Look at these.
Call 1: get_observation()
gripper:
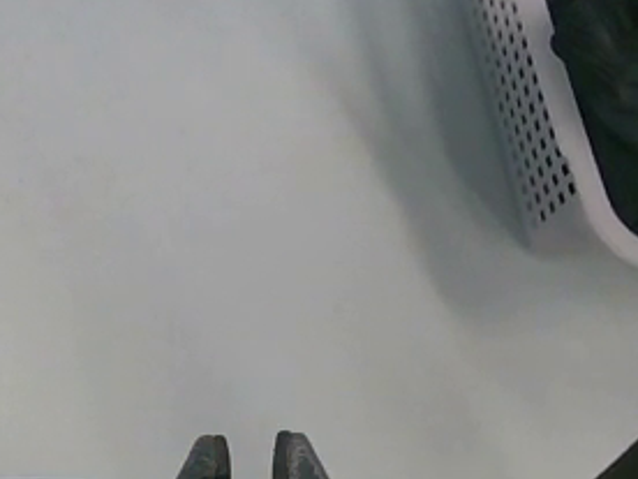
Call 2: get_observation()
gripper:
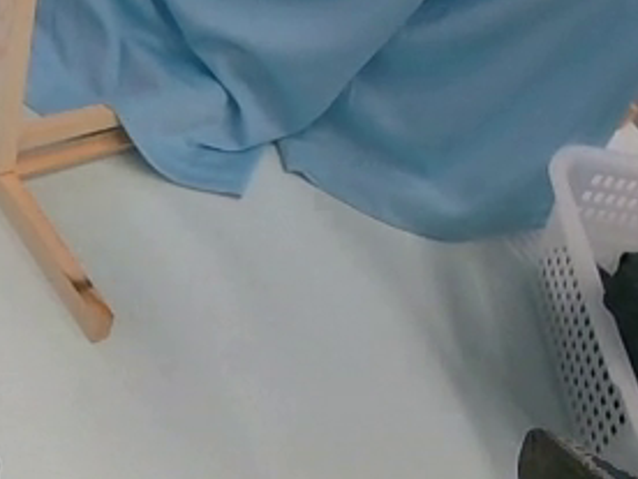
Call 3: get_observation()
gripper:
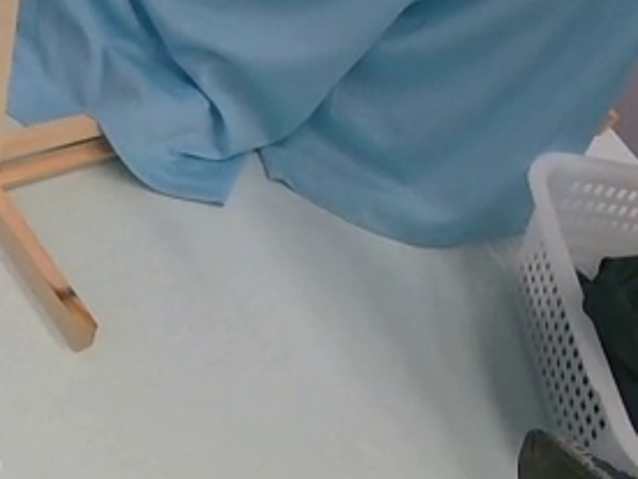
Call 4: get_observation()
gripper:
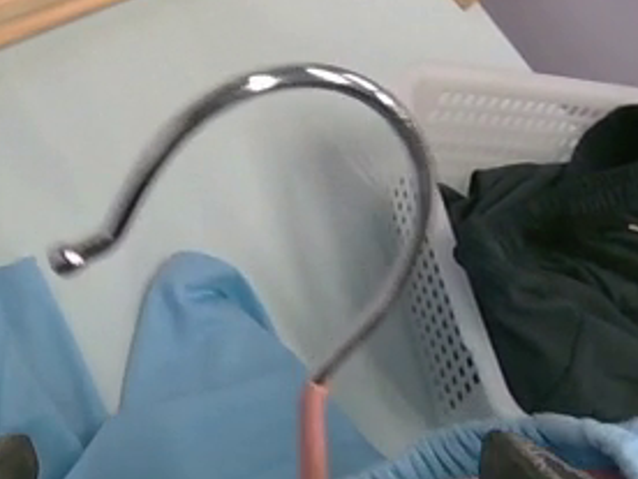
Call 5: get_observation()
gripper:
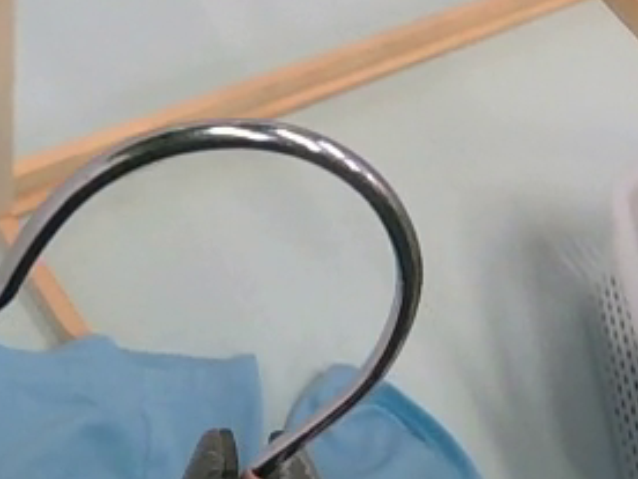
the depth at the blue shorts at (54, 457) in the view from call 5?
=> 48.1 cm
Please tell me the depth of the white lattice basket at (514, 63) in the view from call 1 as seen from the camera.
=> 51.1 cm
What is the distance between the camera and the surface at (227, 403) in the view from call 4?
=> 51.9 cm
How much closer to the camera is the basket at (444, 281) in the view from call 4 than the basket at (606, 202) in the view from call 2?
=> 17.9 cm
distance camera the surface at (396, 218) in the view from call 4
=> 61.1 cm
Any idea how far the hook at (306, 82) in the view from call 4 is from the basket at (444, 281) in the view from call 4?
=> 24.4 cm
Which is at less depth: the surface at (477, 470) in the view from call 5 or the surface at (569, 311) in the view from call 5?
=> the surface at (477, 470) in the view from call 5
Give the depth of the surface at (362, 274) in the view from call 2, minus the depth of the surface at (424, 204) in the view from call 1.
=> 13.4 cm
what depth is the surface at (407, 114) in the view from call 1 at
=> 54.7 cm
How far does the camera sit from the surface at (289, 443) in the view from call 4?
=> 51.8 cm
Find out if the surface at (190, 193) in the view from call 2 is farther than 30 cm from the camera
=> yes
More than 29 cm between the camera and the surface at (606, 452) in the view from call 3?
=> yes
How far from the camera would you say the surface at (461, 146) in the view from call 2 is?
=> 67.7 cm
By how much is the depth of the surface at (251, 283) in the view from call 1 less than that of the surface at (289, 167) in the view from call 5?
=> 17.2 cm
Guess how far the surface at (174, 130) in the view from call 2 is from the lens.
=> 65.3 cm
